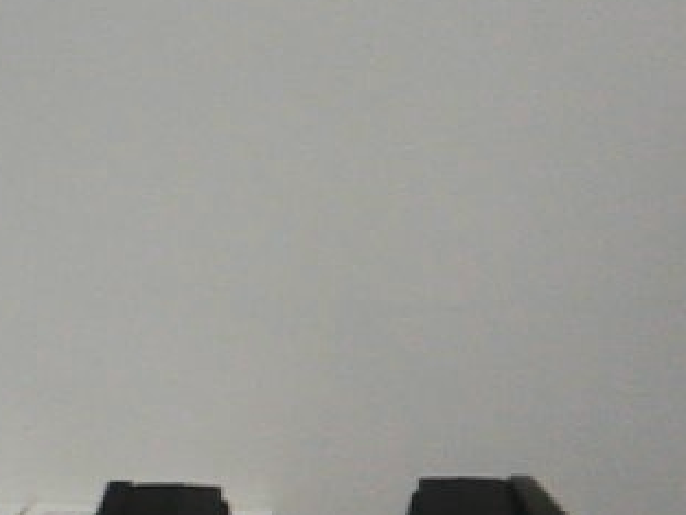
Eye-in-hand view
<question>What's the camera depth reading for the surface at <485, 448> (cm)?</question>
<answer>68.8 cm</answer>
<question>What distance separates the surface at <625, 253> from the camera (cm)?</question>
<answer>67.1 cm</answer>
<question>How far away from the viewer does the surface at <229, 246> sit (cm)?</question>
<answer>67.6 cm</answer>
<question>the surface at <79, 106> further than 30 cm from cam</question>
<answer>Yes</answer>
<question>Estimate how far from the lens the surface at <678, 502> is. [cm]</question>
<answer>68.9 cm</answer>
<question>I'm wondering how far the surface at <625, 253> is from the surface at <533, 154>. [cm]</question>
<answer>8.3 cm</answer>
<question>Give me the range from the camera to the surface at <641, 134>. [cm]</question>
<answer>66.3 cm</answer>
